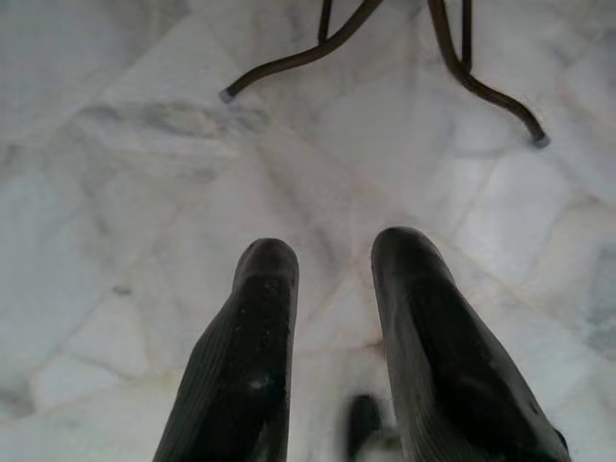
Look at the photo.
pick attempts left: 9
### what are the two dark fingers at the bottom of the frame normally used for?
They're used for grasping and holding objects.

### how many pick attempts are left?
There are 9 pick attempts left.

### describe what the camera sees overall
Two dark gripper fingers reach in from the bottom over a pale marble floor with grey and tan veining. At the top, thin curved brown metal legs of some furniture or stand rest on the floor. A small blurry dark shape shows near the bottom, between the fingers.

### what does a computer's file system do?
It organizes how files are stored, named and found on a storage device.

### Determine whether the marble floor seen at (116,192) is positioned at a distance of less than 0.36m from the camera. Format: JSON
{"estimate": false}

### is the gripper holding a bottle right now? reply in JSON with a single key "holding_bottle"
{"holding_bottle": false}

